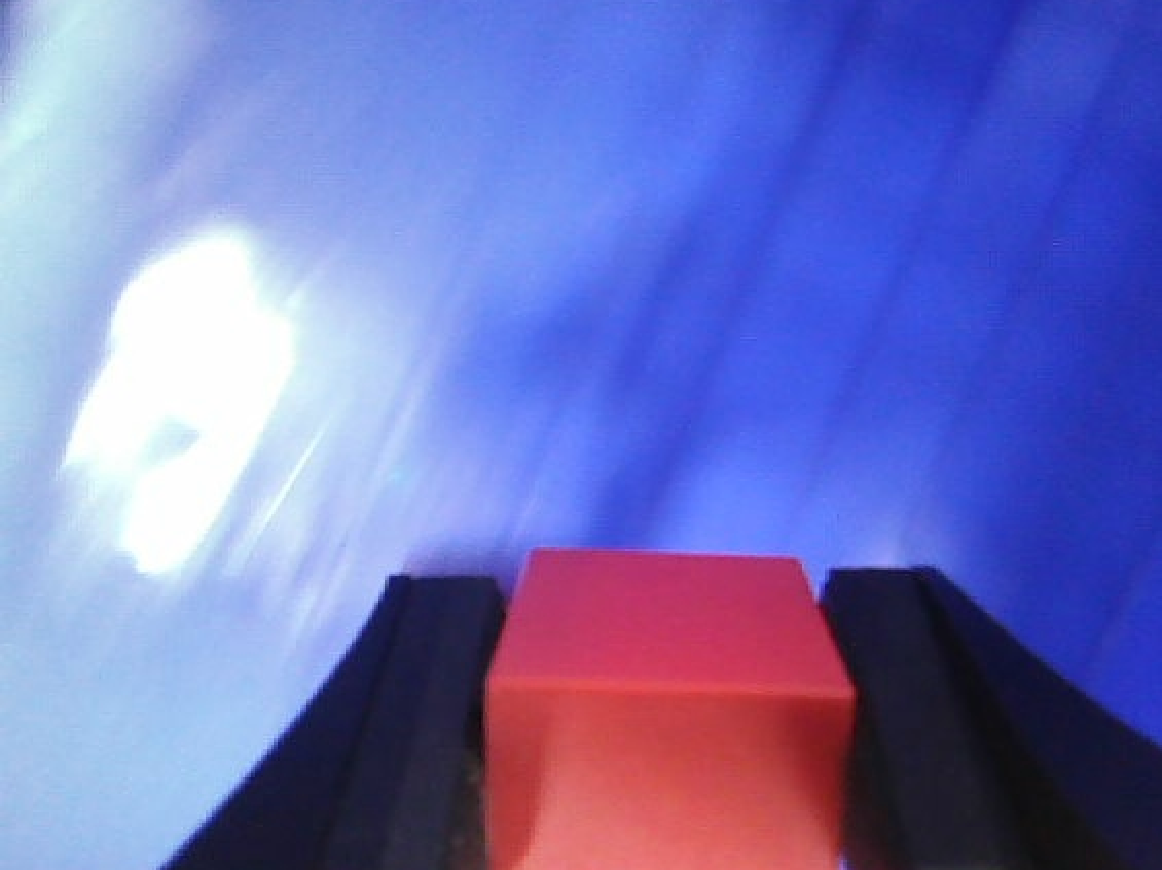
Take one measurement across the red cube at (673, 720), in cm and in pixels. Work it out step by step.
True size ≈ 3.2 cm
Endpoints: (486, 720), (854, 720)
Apparent size = 854 - 486 = 368 px
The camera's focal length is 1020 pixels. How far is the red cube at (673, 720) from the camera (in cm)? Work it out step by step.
Distance from the camera = focal length * true size / apparent size = 1020 * 3.2 / 368 = 8.9 cm
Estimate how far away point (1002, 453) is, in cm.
26.6
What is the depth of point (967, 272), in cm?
25.9
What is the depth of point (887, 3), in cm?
24.8
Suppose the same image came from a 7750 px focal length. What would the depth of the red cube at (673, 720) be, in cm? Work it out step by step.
Distance from the camera = focal length * true size / apparent size = 7750 * 3.2 / 368 = 67.4 cm
